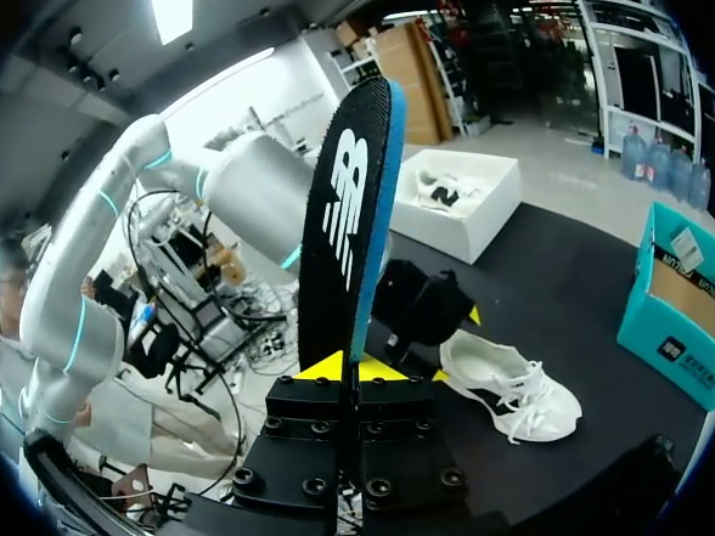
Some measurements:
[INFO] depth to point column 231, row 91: 325.3 centimetres
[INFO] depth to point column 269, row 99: 363.3 centimetres
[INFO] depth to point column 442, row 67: 243.4 centimetres
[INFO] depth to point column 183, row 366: 185.4 centimetres
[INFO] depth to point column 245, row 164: 19.8 centimetres
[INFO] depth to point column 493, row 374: 34.9 centimetres
